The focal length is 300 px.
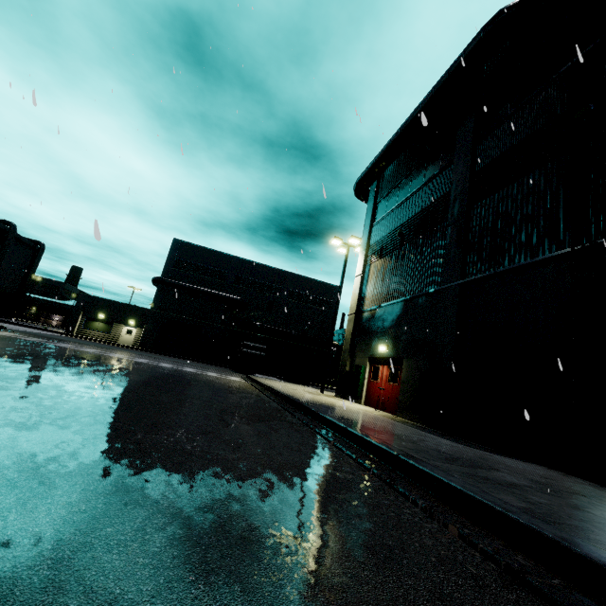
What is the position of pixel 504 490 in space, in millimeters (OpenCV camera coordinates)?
(2410, 2240, 3629)

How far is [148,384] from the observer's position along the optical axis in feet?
27.0

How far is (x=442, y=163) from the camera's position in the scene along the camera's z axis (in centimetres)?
1380

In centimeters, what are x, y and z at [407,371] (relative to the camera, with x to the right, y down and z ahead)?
(420, 275, 1215)

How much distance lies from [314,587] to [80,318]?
43.6m

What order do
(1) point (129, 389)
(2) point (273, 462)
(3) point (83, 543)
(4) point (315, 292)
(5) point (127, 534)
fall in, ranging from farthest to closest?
(4) point (315, 292) → (1) point (129, 389) → (2) point (273, 462) → (5) point (127, 534) → (3) point (83, 543)

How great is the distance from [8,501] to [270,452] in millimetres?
2793

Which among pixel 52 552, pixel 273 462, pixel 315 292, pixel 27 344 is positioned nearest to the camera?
pixel 52 552

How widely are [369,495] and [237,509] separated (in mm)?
1610

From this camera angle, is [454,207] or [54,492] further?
[454,207]

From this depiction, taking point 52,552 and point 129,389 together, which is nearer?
point 52,552

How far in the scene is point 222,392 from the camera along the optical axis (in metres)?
10.1

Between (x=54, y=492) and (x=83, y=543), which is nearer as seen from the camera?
(x=83, y=543)

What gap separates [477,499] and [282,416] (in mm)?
5256

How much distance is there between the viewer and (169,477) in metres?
2.68

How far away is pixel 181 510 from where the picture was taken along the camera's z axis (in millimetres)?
2166

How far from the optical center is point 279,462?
149 inches

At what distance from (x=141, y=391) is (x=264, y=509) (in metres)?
5.63

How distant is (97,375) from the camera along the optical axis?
8.01 m

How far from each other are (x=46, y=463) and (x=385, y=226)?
17424 millimetres

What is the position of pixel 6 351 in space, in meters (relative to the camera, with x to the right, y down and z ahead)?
(-8.78, 1.44, 8.96)

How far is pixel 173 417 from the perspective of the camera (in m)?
5.05

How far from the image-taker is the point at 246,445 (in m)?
4.24
